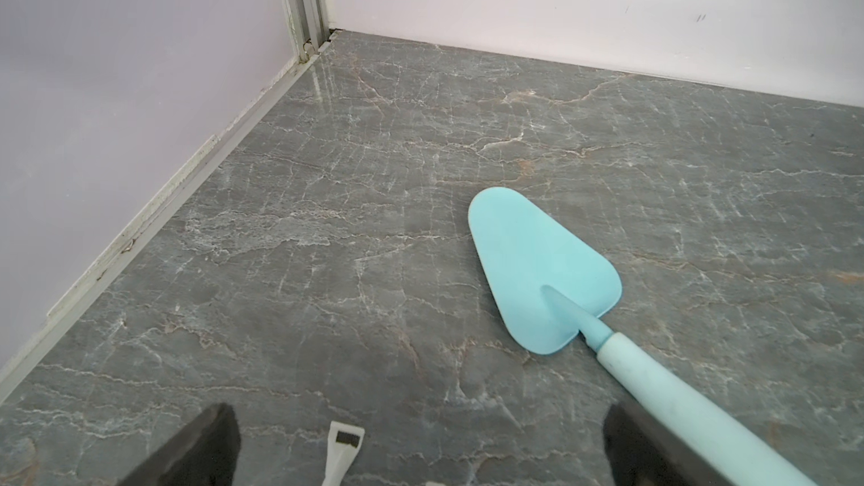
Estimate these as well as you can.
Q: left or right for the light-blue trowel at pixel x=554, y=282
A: Right
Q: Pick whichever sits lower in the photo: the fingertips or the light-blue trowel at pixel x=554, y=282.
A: The fingertips
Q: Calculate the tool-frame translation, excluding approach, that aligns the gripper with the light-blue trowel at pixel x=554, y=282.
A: 7.8 cm right, 4.2 cm down
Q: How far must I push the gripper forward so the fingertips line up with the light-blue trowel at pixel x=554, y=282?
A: 10.9 cm
